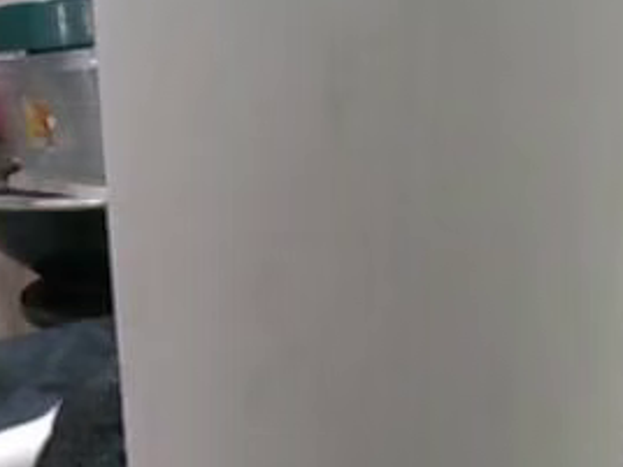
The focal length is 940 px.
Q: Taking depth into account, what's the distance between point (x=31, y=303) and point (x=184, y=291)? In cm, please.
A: I'd say 93.7 cm.
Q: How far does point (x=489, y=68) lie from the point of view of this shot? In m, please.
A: It's about 0.060 m away.
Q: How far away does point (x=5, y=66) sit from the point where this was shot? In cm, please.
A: I'd estimate 101.4 cm.
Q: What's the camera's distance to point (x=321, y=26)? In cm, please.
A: Looks like 5.9 cm.
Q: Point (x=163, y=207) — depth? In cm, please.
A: 5.7 cm from the camera.
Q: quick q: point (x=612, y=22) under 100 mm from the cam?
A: yep
